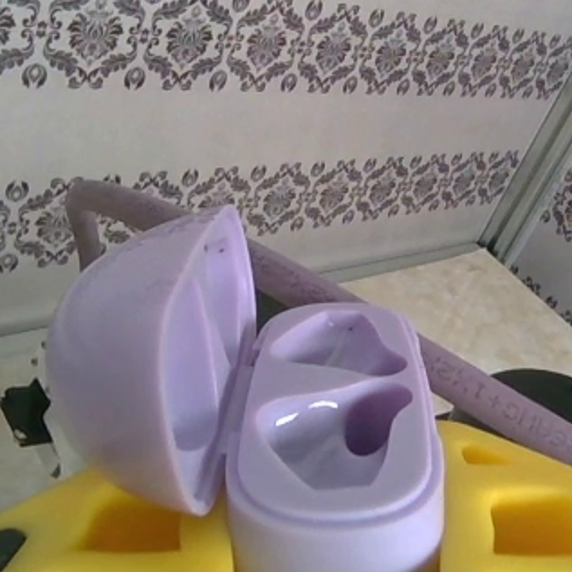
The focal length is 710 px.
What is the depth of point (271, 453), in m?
0.069
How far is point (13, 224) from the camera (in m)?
0.438
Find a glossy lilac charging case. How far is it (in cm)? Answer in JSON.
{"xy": [307, 410], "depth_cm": 7.7}
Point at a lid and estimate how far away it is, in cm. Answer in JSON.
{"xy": [152, 332], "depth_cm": 6.1}
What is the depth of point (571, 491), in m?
0.072
